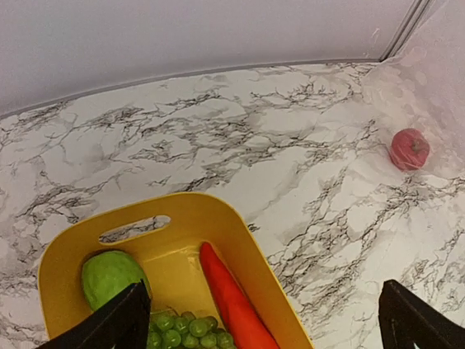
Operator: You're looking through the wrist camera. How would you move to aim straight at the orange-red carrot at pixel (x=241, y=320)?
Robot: 2.2 cm to the left and 18.9 cm down
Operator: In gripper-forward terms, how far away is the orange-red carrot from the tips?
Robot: Around 10.8 cm
